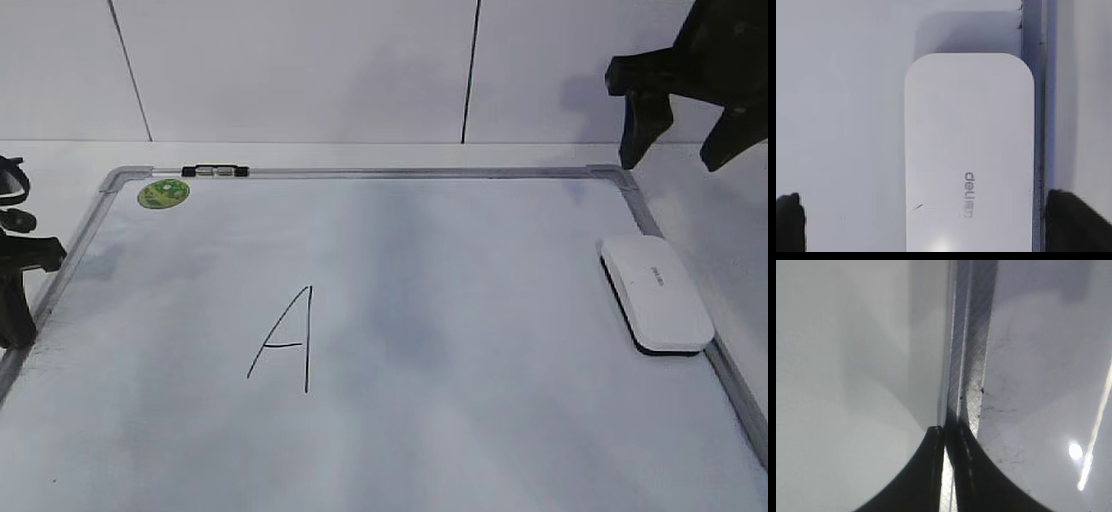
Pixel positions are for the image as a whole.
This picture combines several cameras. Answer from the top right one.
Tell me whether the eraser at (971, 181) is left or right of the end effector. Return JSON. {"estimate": "right"}
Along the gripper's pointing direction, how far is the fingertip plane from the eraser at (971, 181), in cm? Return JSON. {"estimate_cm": 9.7}
